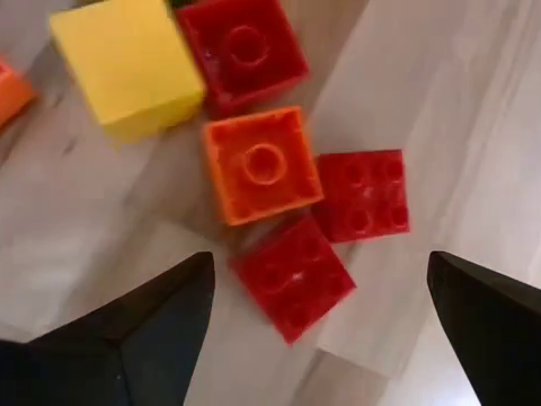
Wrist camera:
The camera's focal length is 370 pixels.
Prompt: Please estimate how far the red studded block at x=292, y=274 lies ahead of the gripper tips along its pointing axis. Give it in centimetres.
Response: 1.1 cm more.

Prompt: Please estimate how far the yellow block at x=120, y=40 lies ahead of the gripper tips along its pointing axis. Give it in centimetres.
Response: 0.9 cm more.

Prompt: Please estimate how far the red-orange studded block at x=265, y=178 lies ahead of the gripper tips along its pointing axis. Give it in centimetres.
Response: 1.7 cm more.

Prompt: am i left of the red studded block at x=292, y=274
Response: no

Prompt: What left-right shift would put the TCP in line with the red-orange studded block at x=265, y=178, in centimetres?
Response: Around 1.9 cm to the left.

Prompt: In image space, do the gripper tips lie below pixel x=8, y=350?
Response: No.

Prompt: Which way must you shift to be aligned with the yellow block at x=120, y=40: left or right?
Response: Left, no doubt.

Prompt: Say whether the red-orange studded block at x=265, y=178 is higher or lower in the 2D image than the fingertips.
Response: In the 2D image, the red-orange studded block at x=265, y=178 appears higher than the fingertips.

